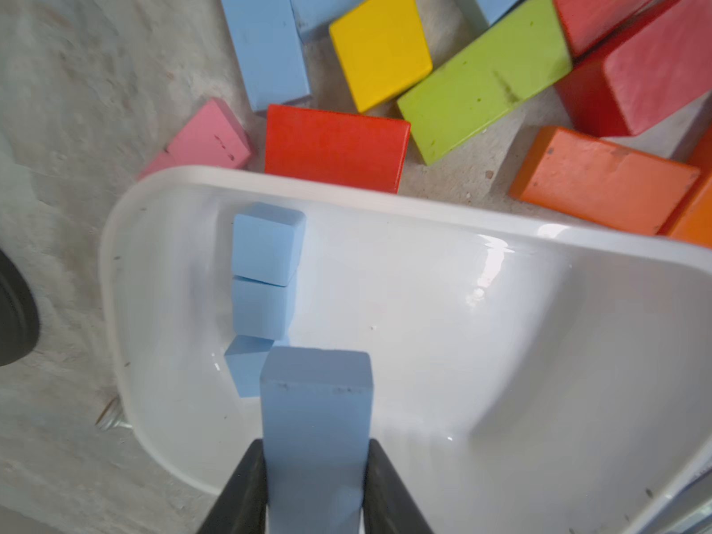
For this image, determine the depth of point (x=334, y=85).
[A] 3 inches
[B] 6 inches
[B]
Report the point-to-point distance between point (x=340, y=47) and the light blue building block near (x=316, y=406).
[A] 7 inches
[B] 5 inches
[B]
Given point (x=180, y=125) and point (x=584, y=25), return the one farther from the camera.
[A] point (x=180, y=125)
[B] point (x=584, y=25)
[A]
How far apart, point to point, are point (x=639, y=418) and point (x=584, y=25)?
[A] 19 inches
[B] 6 inches
[C] 10 inches
[B]
How far off is point (x=455, y=136) from whoever took this picture?
[A] 11 inches
[B] 5 inches
[C] 44 inches
[D] 22 inches
[B]
How far apart are point (x=180, y=125) and point (x=455, y=136) in real space, point to point?
[A] 11 inches
[B] 5 inches
[B]
